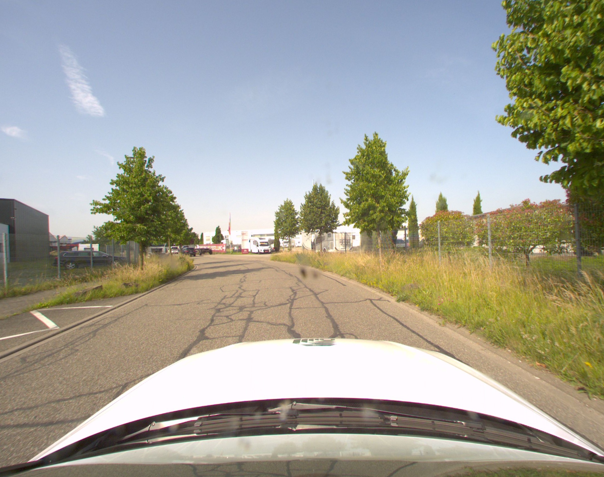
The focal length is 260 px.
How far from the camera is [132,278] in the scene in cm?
1044

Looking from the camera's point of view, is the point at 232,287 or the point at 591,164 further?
the point at 232,287

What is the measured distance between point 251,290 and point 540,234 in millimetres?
8893

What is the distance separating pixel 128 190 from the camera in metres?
11.0

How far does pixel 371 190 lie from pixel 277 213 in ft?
52.3

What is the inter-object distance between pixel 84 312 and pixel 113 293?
219 centimetres

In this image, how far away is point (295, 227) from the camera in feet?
78.2

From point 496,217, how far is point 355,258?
571cm

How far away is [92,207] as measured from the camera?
1053 centimetres

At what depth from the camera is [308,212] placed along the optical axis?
57.6ft

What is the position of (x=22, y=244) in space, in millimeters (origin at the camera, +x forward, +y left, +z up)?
(9783, 10162, -206)

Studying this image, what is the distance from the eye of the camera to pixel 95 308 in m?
6.72

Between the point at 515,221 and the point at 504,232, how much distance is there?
0.44 m

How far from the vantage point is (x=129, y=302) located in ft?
25.0

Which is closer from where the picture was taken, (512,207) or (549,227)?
(549,227)

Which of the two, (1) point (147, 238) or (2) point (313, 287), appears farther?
(1) point (147, 238)

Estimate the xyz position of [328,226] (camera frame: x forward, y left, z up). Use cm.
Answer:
(1742, -186, 79)

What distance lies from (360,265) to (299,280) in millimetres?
2430

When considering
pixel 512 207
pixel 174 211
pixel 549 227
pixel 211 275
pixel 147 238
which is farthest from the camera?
pixel 174 211

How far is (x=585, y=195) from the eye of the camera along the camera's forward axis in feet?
10.9

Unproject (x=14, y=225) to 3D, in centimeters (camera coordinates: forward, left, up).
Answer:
(3549, 3786, 176)

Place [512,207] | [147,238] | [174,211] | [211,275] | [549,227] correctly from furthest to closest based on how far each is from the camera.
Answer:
[174,211] → [211,275] → [147,238] → [512,207] → [549,227]

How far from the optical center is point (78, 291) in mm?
7976
